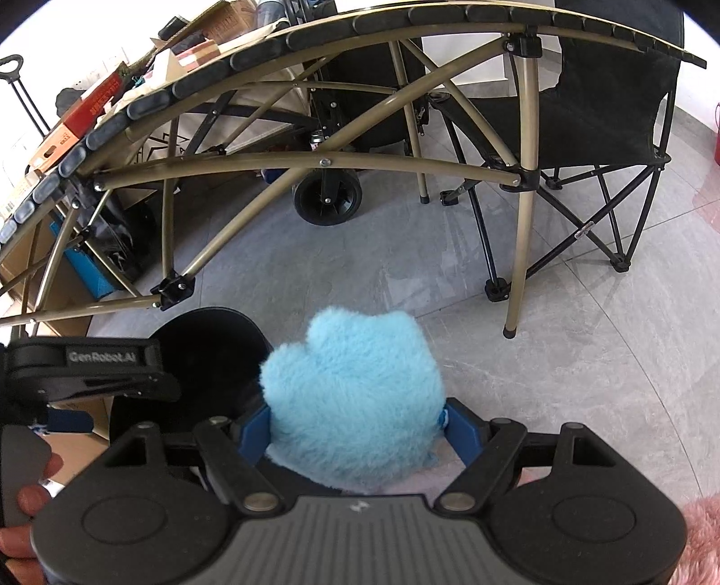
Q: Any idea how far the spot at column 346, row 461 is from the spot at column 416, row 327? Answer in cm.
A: 6.3 cm
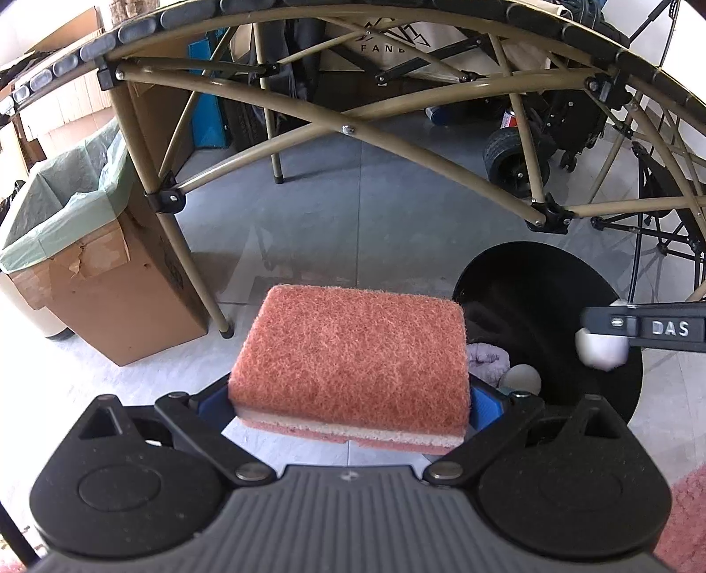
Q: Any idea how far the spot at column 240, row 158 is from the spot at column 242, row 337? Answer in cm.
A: 36.1 cm
